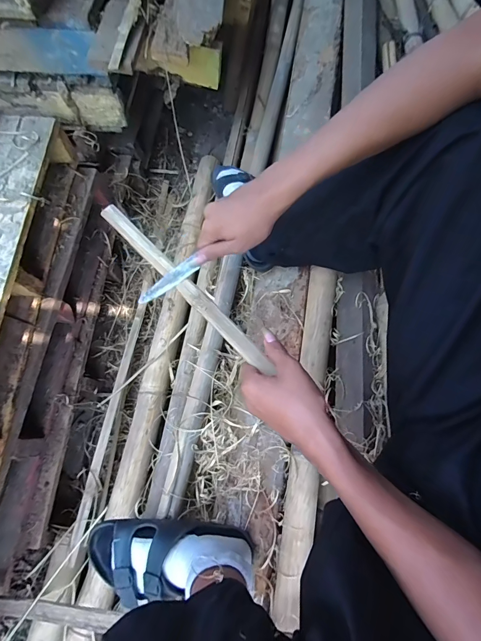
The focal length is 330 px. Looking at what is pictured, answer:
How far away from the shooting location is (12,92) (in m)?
0.73

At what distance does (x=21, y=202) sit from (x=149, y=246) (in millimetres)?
349

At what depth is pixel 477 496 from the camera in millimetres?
303

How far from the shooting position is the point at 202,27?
59.7 centimetres

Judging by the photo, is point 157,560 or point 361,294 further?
point 361,294

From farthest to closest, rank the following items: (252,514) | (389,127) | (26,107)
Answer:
(26,107) > (252,514) > (389,127)

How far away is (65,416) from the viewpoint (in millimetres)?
731

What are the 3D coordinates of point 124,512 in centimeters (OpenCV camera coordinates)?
(-24.7, 40.9, 70.1)

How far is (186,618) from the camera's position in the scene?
1.060 feet

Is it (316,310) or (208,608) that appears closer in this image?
(208,608)

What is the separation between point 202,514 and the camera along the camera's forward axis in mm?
602

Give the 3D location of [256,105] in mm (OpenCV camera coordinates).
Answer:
(41, -564, 863)

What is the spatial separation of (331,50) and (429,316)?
30.07 inches

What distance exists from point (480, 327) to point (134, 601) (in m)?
0.61

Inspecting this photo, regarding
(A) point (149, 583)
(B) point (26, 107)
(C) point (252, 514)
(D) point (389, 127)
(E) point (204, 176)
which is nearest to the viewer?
(D) point (389, 127)

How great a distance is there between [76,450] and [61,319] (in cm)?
32.8

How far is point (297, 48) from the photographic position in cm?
88.3

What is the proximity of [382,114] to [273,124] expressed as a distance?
61.8cm

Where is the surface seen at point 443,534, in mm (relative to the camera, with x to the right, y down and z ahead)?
(168, 177, 271)

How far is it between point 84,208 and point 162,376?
43.0cm

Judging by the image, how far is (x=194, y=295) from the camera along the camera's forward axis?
420mm

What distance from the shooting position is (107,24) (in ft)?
1.99

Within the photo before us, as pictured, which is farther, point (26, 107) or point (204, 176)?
point (204, 176)
